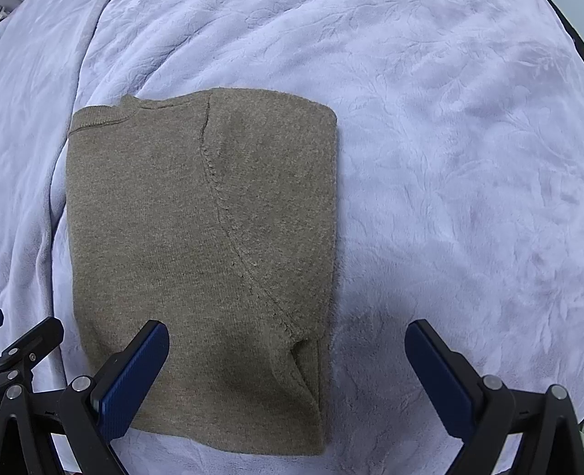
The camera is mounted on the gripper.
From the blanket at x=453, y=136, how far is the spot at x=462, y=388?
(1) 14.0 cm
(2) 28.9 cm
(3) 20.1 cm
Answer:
3
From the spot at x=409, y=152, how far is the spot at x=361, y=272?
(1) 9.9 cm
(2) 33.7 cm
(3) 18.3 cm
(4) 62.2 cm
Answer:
1
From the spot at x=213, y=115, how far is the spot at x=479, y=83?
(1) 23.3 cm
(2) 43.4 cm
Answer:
1
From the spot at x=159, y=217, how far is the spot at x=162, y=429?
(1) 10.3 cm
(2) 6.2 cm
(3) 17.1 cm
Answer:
3
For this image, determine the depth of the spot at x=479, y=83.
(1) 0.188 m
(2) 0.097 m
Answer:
1
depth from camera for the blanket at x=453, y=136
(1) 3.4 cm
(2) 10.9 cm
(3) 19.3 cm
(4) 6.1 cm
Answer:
3
